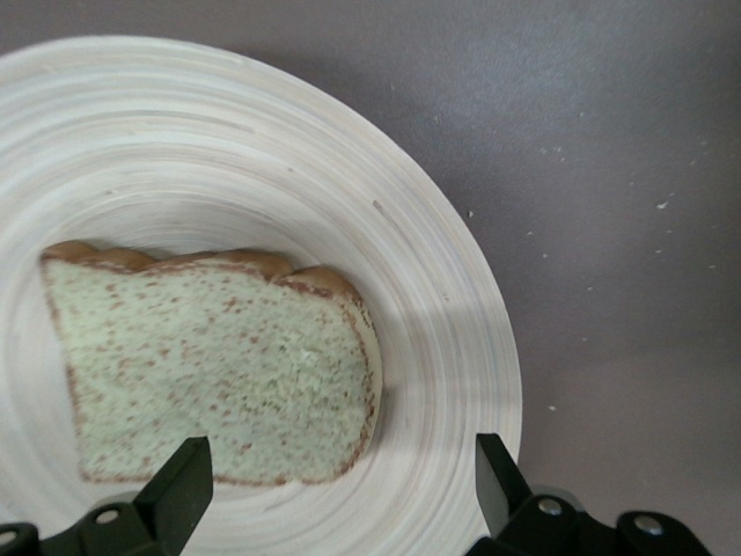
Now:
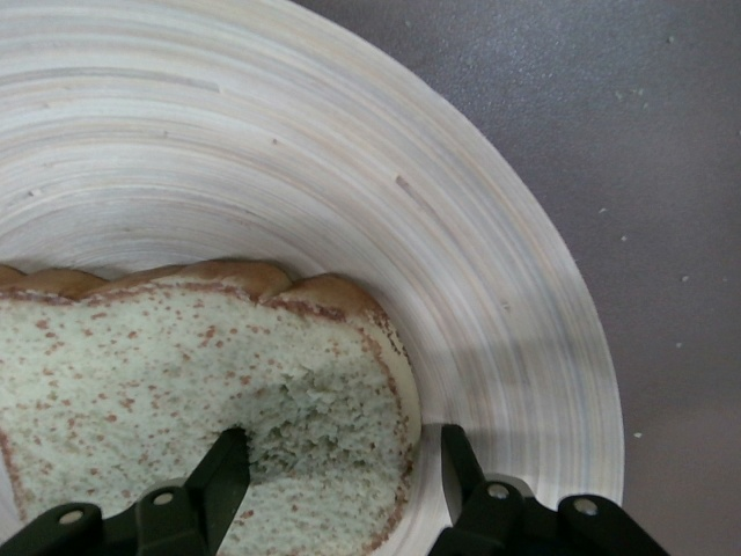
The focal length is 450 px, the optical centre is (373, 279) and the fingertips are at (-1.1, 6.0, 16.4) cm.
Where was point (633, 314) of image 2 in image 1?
[551, 313]
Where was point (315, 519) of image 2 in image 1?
[299, 451]
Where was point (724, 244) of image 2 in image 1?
[619, 266]
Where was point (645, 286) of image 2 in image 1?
[560, 292]
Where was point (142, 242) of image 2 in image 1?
[187, 233]
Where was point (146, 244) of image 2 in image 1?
[189, 235]
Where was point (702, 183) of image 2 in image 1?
[603, 219]
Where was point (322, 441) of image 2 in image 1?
[308, 390]
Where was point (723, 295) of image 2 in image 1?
[617, 304]
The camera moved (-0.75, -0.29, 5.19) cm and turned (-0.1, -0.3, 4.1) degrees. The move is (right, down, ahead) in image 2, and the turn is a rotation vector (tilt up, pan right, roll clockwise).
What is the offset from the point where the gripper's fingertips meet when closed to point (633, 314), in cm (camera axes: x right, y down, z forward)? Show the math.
Same point in image 1: (551, 313)
Lens distortion: small
Corrected for the turn = (551, 313) rotated by (0.1, 0.3, -4.1) degrees = (556, 299)
Parallax in x = 556 - 633 = -77 px
Pixels from centre = 556 - 373 = 183 px
Depth = (focal length * move right - pixels from centre * move ahead) / parallax = (450 * (-0.75) - 183 * 5.19) / (-77) = (-337.5 - 949.77) / (-77) = -1287.27 / (-77) = 16.7 cm
Right of the camera = (x - centre x) * depth / focal length = (633 - 373) * 16.7 / 450 = 9.6 cm
Down from the camera = (y - centre y) * depth / focal length = (314 - 279) * 16.7 / 450 = 1.3 cm
Offset = (right, down, depth) - fingertips = (9.6, 1.3, 16.7) - (-1.1, 6.0, 16.4) = (10.7, -4.7, 0.3) cm
Between the fingers? no
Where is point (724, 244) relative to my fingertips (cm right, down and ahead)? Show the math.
Same point in image 1: (619, 266)
Lens distortion: small
Corrected for the turn = (619, 266) rotated by (0.1, 0.3, -4.1) degrees = (620, 247)
Parallax in x = 620 - 724 = -104 px
Pixels from centre = 620 - 373 = 247 px
Depth = (focal length * move right - pixels from centre * move ahead) / parallax = (450 * (-0.75) - 247 * 5.19) / (-104) = (-337.5 - 1281.93) / (-104) = -1619.43 / (-104) = 15.6 cm
Right of the camera = (x - centre x) * depth / focal length = (724 - 373) * 15.6 / 450 = 12.2 cm
Down from the camera = (y - centre y) * depth / focal length = (244 - 279) * 15.6 / 450 = -1.2 cm
Offset = (right, down, depth) - fingertips = (12.2, -1.2, 15.6) - (-1.1, 6.0, 16.4) = (13.3, -7.2, -0.8) cm
Between the fingers? no
